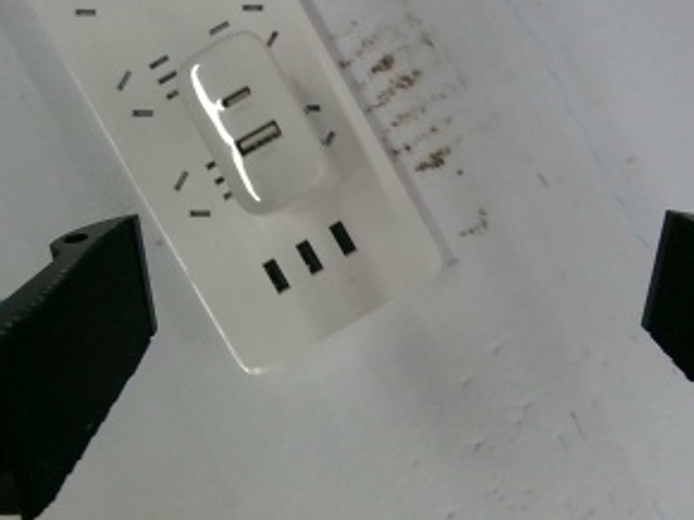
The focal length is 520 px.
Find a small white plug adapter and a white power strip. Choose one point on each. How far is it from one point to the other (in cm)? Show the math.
Small white plug adapter: at (246, 108), depth ~ 18.1 cm
White power strip: at (294, 268), depth ~ 18.9 cm
Offset across the image ~ 5.9 cm
Depth offset = 18.9 - 18.1 = 0.8 cm
Straight-line distance = sqrt(offset across the image**2 + depth offset**2) = sqrt(5.9**2 + 0.8**2) = 6.0 cm
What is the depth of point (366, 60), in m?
0.217
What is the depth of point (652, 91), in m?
0.219
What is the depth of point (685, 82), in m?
0.219
